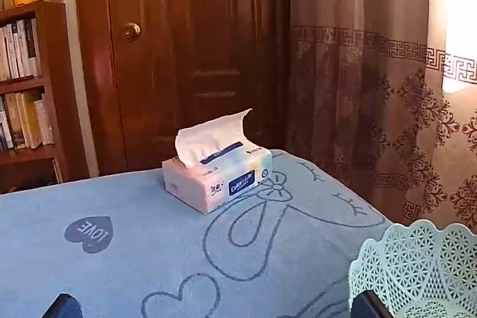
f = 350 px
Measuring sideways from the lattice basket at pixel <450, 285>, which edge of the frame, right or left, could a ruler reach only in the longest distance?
left
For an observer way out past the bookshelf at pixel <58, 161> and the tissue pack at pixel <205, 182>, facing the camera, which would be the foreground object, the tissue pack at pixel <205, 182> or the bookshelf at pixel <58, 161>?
the bookshelf
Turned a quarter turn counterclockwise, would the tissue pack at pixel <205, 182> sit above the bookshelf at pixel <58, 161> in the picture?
yes
